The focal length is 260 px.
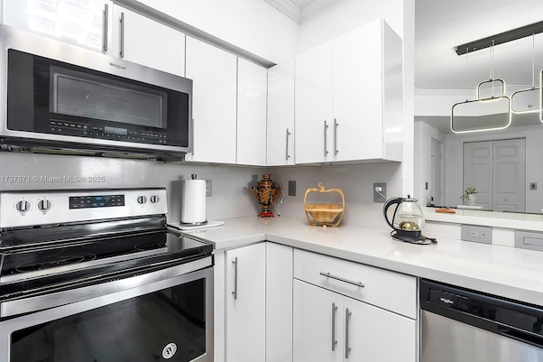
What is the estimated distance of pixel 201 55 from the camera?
5.29 ft

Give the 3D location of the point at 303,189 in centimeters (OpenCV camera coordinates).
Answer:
(27, 7, 217)

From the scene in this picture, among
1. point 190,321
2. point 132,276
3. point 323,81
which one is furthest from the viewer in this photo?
point 323,81

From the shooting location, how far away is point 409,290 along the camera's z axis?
0.99 metres

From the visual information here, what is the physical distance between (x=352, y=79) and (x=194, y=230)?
4.17ft

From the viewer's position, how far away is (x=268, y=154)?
2002mm

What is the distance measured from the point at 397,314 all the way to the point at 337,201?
1011 mm

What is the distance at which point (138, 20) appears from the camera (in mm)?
1370

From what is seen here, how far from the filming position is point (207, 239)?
134cm

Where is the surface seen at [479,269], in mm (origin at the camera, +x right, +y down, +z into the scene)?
(739, 314, 921)

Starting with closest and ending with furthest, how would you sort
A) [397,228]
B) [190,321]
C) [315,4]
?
[190,321] → [397,228] → [315,4]

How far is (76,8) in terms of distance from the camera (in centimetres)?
120

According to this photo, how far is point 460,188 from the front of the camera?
5813 mm

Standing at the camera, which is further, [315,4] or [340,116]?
[315,4]

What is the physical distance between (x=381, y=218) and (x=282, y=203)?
882 millimetres

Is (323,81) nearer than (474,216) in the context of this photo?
No

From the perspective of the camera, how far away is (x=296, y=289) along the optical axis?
1.39 metres

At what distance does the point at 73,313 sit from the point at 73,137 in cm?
70

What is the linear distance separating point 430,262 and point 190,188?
1308 mm

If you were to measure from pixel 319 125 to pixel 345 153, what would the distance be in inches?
10.5

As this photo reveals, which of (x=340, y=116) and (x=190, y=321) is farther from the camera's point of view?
(x=340, y=116)

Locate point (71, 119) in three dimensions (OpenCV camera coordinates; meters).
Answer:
(-0.84, -0.26, 1.13)

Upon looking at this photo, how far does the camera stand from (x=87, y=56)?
3.83 ft
